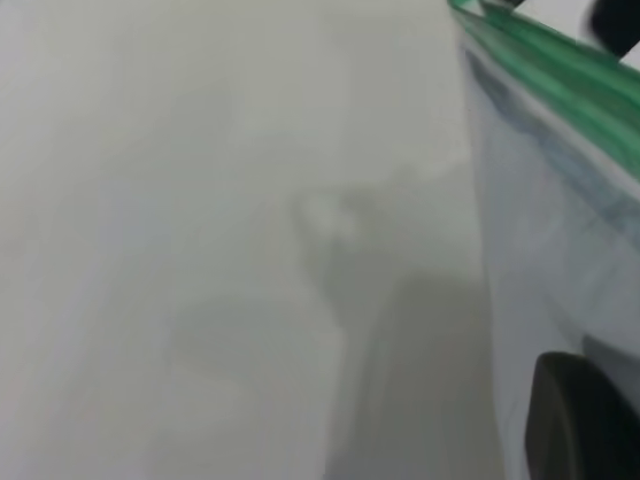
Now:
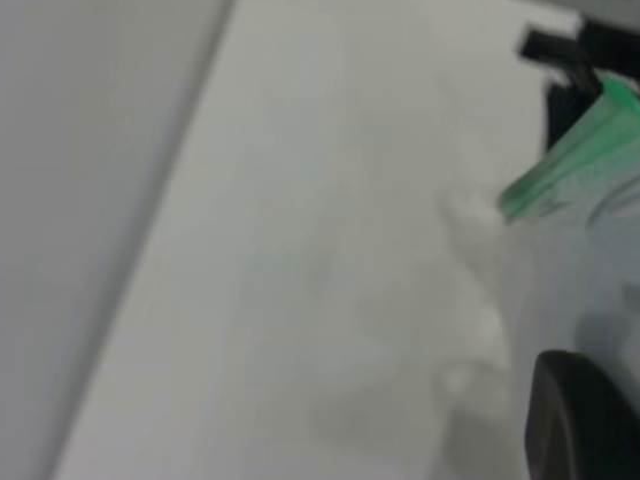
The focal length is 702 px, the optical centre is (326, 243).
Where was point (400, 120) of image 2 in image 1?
[248, 46]
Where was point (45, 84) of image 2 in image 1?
out of view
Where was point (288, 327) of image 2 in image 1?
[78, 249]
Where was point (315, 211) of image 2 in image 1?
[134, 126]
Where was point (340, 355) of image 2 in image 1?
[139, 286]
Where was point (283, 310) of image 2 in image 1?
[74, 229]
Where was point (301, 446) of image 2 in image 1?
[71, 388]
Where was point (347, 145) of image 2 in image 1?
[183, 61]
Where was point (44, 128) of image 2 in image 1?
out of view
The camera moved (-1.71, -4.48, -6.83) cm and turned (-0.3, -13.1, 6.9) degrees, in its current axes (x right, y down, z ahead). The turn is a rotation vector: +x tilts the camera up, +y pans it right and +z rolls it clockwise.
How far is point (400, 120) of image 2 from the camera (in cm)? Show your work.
Match in image 1: (248, 46)
Lens distortion: small
Without the rotation = (248, 46) rotated by (0.3, 13.1, -6.9) degrees = (385, 44)
Shift in y = 44 - 120 = -76 px
Pixels from centre = 44 - 243 = -199 px
Depth = (focal length · move down - pixels from centre · move ahead) / shift = (702 · (-4.48) - (-199) · (-6.83)) / (-76) = (-3144.96 - 1359.17) / (-76) = -4504.13 / (-76) = 59.3 cm
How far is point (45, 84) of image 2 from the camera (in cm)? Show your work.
Match in image 1: out of view, so can't triangulate
Depth ≈ 48.4 cm
